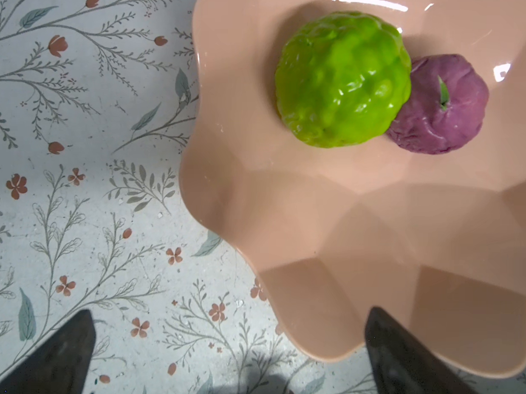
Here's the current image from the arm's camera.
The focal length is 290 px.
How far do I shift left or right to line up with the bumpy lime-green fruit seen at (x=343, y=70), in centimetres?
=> right by 5.9 centimetres
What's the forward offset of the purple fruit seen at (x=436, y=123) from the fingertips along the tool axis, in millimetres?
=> 92 millimetres
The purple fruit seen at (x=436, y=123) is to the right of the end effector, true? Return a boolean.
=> true
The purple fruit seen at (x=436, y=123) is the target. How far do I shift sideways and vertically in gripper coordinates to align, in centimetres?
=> right by 12.0 centimetres, up by 3.3 centimetres
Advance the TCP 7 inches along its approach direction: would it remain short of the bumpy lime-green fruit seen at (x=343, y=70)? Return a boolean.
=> false
